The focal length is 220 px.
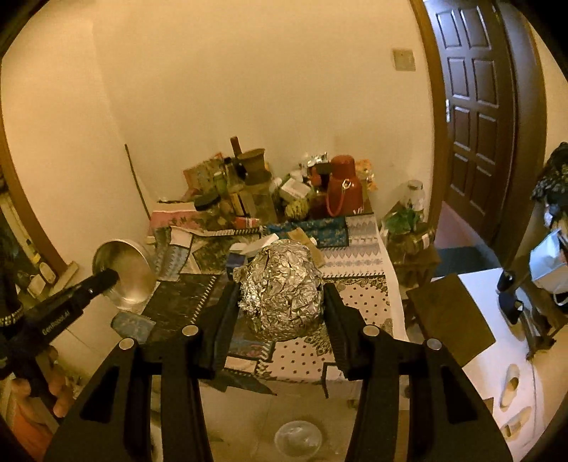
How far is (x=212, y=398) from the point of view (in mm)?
885

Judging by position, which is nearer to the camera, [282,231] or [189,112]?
[282,231]

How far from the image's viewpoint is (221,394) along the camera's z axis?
2.966 feet

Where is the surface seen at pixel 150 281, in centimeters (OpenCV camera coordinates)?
(-12.0, 4.4, 18.0)

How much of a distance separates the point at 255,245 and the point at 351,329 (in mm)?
479

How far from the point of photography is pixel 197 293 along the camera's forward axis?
55.2 centimetres

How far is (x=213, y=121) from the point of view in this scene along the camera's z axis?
32.80 inches

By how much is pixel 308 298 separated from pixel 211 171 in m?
0.966

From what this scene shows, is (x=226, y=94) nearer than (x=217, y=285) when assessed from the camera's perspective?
No

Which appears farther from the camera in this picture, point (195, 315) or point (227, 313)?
point (195, 315)

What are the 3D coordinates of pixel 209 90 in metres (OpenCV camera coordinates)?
(-0.281, -0.605, 0.740)

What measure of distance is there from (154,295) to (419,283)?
1072mm

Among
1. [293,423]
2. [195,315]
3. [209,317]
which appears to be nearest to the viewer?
[209,317]

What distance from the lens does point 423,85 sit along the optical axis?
0.547 metres

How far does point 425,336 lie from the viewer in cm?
54.0

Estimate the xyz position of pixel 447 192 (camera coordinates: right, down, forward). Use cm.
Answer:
(163.5, -41.4, 160.2)

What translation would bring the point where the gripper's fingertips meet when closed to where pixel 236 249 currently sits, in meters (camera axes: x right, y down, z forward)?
(-0.124, 0.006, 0.531)

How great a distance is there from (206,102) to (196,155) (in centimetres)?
26.4

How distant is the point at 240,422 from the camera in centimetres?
76.5

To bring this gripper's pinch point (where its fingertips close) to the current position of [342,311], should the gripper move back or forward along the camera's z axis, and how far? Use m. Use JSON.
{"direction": "back", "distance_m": 0.039}

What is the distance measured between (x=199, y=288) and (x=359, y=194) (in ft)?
1.652

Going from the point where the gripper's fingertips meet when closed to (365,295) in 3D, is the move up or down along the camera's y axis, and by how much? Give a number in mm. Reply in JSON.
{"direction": "down", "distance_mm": 89}

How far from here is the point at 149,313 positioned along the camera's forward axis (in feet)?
1.712

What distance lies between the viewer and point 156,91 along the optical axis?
75.5 cm

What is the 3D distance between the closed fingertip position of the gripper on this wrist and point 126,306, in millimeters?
172

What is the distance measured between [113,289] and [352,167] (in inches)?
21.82

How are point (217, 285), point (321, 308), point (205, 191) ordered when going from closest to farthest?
1. point (321, 308)
2. point (217, 285)
3. point (205, 191)
